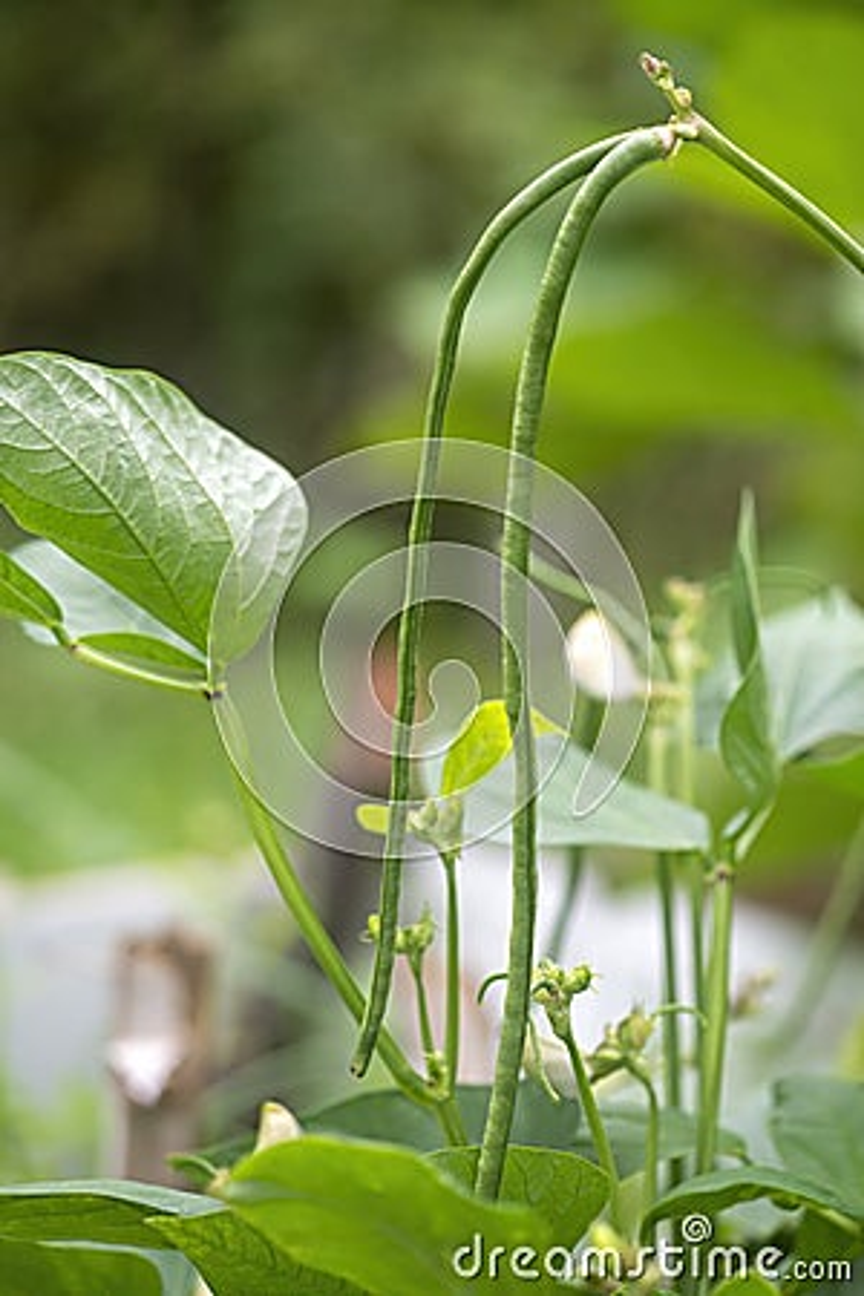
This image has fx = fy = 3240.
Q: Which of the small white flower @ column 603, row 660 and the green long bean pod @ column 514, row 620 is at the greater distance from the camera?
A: The small white flower.
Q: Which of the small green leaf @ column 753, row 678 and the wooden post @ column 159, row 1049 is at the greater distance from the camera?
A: The wooden post.
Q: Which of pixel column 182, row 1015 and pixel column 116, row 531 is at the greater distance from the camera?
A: Pixel column 182, row 1015.
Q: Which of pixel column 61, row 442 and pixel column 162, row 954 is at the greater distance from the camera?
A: Pixel column 162, row 954.
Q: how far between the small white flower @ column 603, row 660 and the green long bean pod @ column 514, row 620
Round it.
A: About 0.16 meters.
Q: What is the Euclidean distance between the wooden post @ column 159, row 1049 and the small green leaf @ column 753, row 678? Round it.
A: About 0.56 meters.
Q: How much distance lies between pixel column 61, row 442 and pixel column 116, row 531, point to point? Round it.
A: About 0.03 meters.
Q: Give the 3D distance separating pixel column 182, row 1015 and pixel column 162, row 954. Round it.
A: About 0.03 meters.
